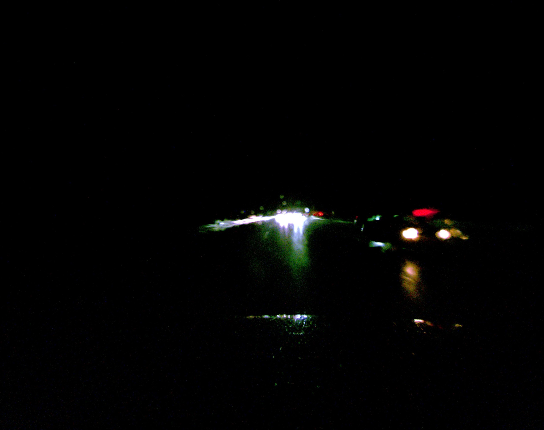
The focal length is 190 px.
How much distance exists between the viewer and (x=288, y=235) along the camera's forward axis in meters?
15.5

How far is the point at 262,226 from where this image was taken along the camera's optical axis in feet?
89.5

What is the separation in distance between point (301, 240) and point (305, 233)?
4424 millimetres

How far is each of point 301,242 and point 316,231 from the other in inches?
283

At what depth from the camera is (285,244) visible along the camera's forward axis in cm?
1089

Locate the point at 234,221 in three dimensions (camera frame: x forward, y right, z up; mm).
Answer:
(24898, -5060, -591)

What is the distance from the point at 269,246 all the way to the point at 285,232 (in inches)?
295

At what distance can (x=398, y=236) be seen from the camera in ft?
28.4

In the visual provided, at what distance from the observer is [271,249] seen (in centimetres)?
935

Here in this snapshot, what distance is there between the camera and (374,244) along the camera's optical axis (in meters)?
9.04

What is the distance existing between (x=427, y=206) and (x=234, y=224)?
52.5 m

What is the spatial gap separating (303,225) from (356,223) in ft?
54.2

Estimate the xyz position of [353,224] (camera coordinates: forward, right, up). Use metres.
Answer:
(11.23, 4.72, -0.42)

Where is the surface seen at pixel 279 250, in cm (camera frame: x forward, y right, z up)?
(901, 28, -158)

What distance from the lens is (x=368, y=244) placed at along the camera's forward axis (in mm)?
9391

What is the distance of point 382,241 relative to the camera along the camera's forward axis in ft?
28.9

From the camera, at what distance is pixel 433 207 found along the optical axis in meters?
49.2
